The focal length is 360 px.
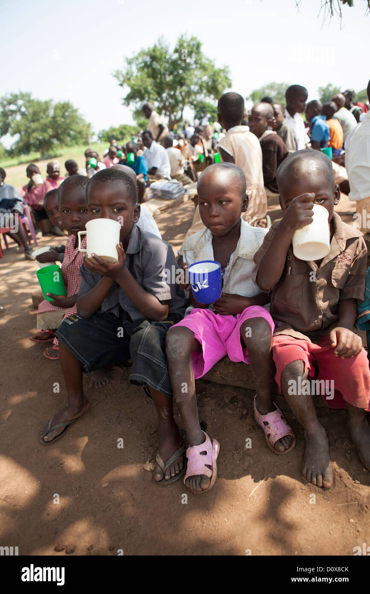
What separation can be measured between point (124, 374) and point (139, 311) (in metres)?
0.67

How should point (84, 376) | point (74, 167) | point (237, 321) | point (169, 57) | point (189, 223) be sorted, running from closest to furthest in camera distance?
1. point (237, 321)
2. point (84, 376)
3. point (189, 223)
4. point (74, 167)
5. point (169, 57)

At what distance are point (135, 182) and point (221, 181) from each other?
629 millimetres

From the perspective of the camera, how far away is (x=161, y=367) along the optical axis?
1.80 m

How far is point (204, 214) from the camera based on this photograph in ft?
6.81

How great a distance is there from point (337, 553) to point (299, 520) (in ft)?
0.55

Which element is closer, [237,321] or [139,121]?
[237,321]

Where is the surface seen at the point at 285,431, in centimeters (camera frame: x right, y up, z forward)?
(50, -67, 179)

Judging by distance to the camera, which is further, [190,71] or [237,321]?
[190,71]

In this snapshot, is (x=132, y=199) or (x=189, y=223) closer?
(x=132, y=199)

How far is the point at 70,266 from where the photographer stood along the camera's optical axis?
2645mm

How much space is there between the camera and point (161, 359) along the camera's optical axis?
71.4 inches

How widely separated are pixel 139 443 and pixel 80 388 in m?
0.50

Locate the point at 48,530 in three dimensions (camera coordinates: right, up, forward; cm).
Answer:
(-63, -108, 166)

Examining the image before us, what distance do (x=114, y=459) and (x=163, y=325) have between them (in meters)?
0.77

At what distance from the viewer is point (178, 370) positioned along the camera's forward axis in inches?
69.6

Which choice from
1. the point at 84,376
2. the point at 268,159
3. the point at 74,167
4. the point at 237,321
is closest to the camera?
the point at 237,321

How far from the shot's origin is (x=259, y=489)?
166 centimetres

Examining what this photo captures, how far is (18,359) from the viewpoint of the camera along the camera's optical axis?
9.50 ft

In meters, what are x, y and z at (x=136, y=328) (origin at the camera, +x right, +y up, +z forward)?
(-0.27, -0.18, 2.00)

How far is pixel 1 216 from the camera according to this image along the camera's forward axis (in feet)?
19.4

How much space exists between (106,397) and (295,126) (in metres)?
4.64

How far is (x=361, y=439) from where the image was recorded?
1.69m
